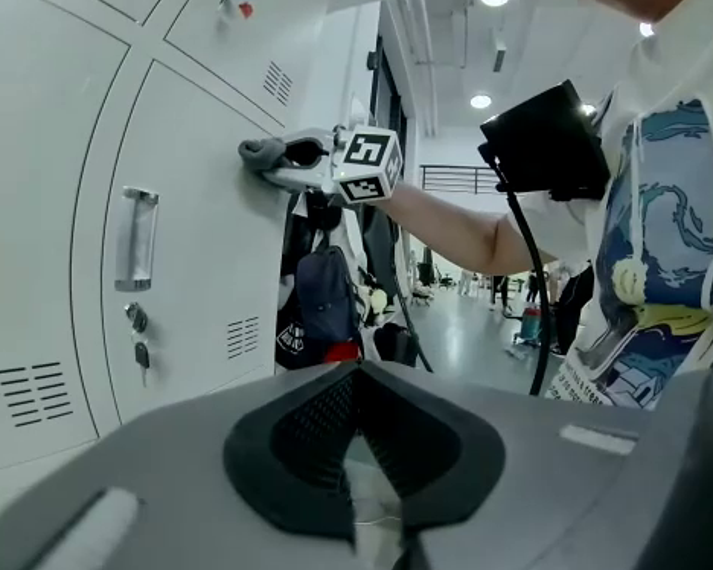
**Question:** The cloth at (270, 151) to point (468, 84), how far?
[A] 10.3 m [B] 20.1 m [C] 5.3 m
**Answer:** C

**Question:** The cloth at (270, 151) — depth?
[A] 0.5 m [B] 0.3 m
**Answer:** B

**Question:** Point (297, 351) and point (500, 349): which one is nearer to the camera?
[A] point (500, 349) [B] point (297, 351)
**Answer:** B

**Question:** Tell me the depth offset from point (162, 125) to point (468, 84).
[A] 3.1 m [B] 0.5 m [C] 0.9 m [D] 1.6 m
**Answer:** A

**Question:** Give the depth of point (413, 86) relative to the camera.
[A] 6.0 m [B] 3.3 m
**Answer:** B

